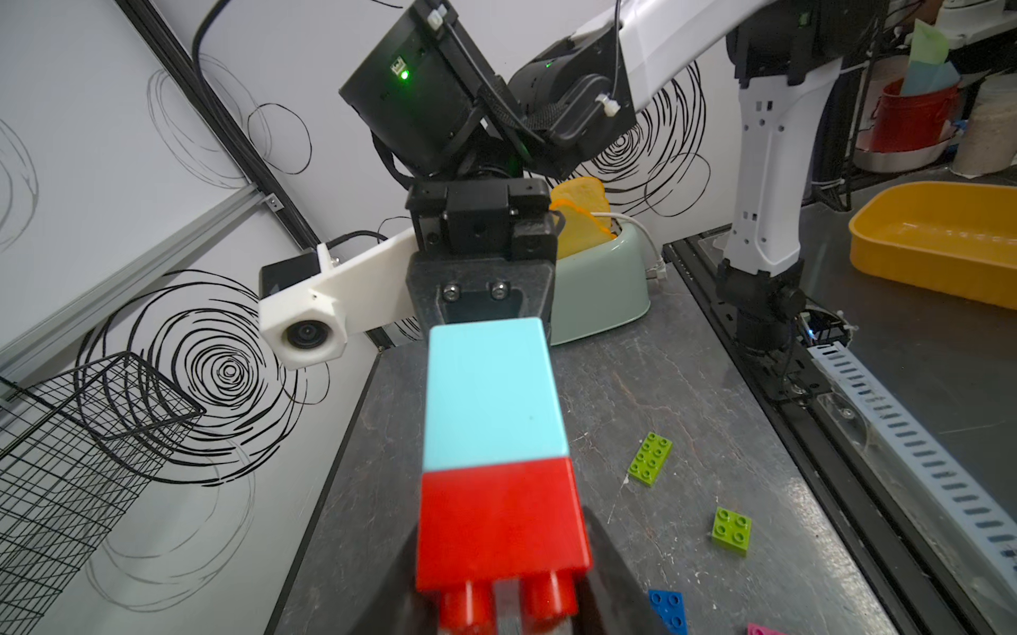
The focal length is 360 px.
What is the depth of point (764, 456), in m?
0.425
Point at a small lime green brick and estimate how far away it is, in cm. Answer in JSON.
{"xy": [648, 464], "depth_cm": 45.8}
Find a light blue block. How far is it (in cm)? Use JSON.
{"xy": [492, 419], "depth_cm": 8.1}
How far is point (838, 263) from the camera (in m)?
0.575
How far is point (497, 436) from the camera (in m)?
0.079
